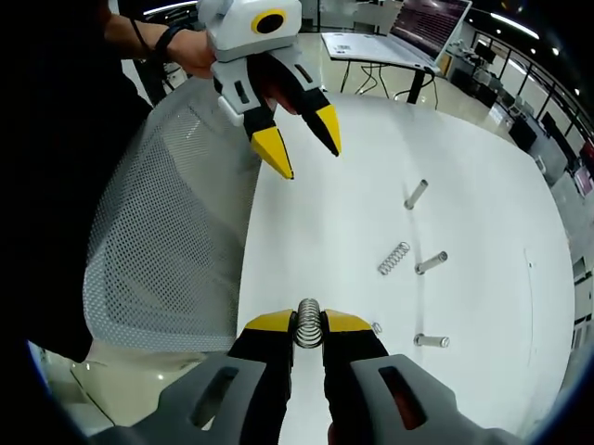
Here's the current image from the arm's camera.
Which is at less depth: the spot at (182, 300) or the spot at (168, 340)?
The spot at (168, 340)

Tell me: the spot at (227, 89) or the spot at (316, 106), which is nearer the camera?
The spot at (227, 89)

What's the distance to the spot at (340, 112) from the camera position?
~15.0 inches

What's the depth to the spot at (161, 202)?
~7.1 inches

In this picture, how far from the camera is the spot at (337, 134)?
~6.6 inches

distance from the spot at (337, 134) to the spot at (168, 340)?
~9.7 inches

